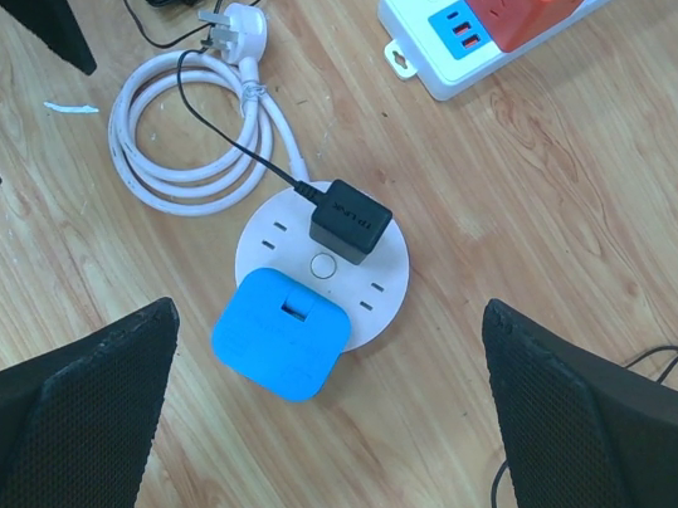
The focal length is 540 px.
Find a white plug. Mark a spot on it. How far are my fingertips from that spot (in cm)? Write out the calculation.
Where the fingertips would meet: pixel (328, 312), depth ≈ 14.9 cm
White plug: pixel (238, 27), depth ≈ 32.7 cm
Forward = object depth − fingertip depth = 32.7 − 14.9 = 17.8 cm
Right of the fingertips ≈ -6.2 cm
Down from the fingertips ≈ -14.9 cm
Straight-line distance = √(forward² + right² + down²) = √(17.8² + (-6.2)² + (-14.9)²) = 24.0 cm
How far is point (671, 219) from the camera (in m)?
0.369
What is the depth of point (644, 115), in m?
0.379
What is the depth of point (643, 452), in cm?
6.7
